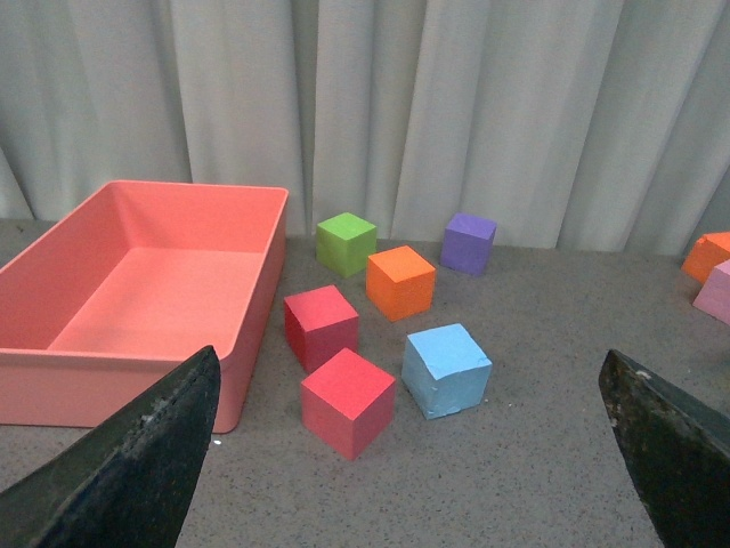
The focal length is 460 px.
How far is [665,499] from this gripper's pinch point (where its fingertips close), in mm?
53

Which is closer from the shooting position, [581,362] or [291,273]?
[581,362]

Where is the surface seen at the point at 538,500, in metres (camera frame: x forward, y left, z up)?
(0.372, -0.144, -0.181)

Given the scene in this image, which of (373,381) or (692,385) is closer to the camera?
(373,381)

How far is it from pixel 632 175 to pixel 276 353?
1.841ft

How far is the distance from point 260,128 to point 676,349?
1.984 ft

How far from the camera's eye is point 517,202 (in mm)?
692

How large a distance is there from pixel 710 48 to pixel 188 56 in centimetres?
67.7

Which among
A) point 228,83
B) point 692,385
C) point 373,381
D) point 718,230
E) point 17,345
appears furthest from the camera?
point 718,230

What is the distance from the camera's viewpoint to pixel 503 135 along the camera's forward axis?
2.106 ft

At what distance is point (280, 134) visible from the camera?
0.634 metres

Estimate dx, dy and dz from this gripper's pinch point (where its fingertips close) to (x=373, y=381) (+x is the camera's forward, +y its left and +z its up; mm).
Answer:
(291, 2, -69)

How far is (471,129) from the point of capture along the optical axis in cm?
64.4

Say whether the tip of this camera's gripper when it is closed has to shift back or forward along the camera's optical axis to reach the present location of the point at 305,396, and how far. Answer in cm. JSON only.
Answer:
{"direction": "forward", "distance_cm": 29.2}

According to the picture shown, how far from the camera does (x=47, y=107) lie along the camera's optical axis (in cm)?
64.3

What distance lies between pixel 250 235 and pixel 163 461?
595 millimetres

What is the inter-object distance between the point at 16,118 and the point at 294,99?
0.405 metres

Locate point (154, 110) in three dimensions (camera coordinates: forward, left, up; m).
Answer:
(0.626, 0.291, 0.236)

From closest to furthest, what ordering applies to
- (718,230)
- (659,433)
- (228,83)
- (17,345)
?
(659,433) < (17,345) < (228,83) < (718,230)

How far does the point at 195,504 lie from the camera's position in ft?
1.163

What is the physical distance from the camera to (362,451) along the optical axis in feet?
1.316

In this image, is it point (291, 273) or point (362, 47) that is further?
point (291, 273)

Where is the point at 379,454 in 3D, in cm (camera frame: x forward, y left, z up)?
(40.0, -1.3, -15.3)

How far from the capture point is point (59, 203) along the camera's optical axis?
2.378 feet

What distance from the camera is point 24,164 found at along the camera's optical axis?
0.686 meters

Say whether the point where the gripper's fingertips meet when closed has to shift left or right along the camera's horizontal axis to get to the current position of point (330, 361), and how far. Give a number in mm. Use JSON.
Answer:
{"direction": "left", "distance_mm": 41}

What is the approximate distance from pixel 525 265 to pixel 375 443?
15.64 inches
